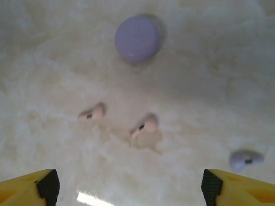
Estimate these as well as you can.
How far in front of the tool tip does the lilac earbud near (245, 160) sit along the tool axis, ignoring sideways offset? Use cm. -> 6.5 centimeters more.
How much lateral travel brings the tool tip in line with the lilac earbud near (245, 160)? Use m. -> 0.112 meters right, roughly.
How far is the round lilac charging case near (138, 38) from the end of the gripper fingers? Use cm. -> About 15.8 centimeters.
